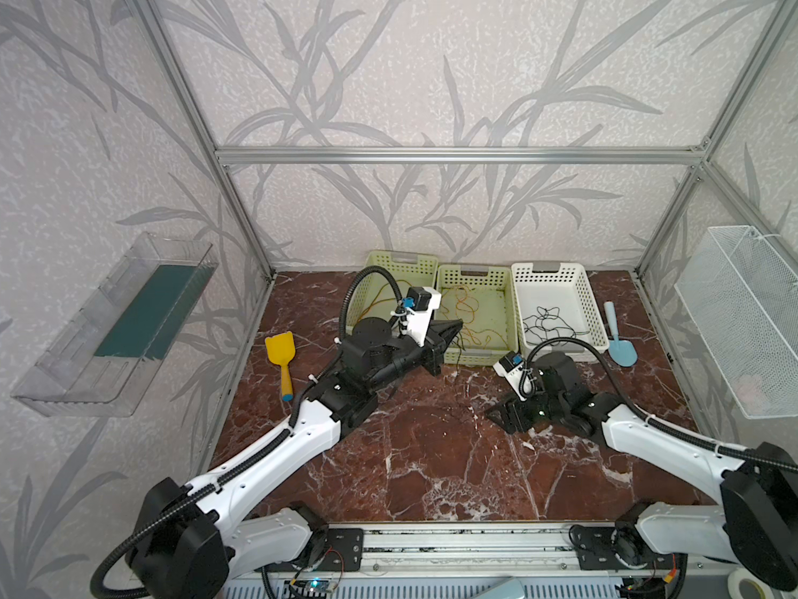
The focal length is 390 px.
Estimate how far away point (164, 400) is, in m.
0.83
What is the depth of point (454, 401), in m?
0.96
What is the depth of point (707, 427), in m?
0.96
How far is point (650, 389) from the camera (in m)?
0.98
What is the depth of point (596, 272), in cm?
123.2
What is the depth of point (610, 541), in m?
0.76
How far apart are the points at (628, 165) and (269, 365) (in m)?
1.06
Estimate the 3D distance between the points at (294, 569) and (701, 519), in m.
0.68
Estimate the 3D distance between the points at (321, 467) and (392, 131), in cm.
78.5
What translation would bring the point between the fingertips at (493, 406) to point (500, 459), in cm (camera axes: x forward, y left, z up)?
1.8, -1.9, -12.0
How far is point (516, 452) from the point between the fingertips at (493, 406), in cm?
12.6
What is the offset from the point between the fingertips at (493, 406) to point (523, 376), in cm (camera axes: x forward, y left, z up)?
-9.4, -4.5, 8.3
